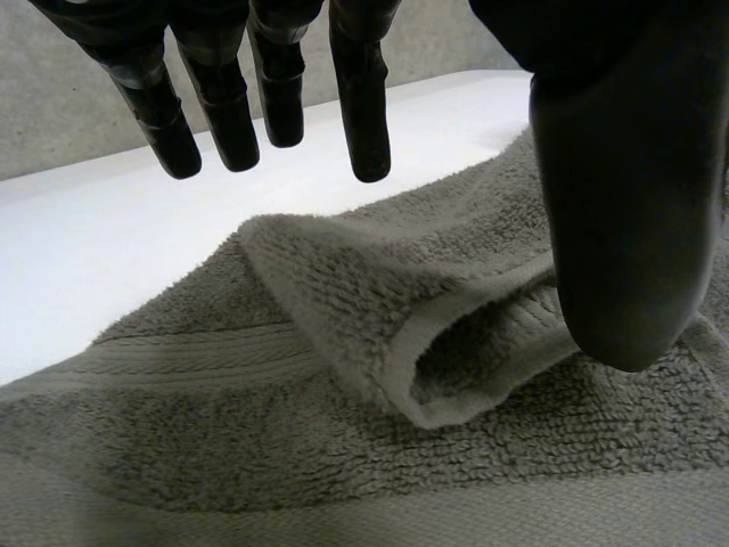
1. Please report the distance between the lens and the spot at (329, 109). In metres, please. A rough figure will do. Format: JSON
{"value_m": 0.73}
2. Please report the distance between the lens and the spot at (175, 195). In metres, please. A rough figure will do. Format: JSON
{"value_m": 0.45}
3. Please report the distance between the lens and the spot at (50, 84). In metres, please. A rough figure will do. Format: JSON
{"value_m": 0.56}
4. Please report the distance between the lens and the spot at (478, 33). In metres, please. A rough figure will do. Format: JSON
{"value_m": 0.94}
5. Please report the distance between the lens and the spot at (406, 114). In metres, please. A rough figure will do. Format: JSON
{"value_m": 0.65}
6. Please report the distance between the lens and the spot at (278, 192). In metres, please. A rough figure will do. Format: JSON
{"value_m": 0.43}
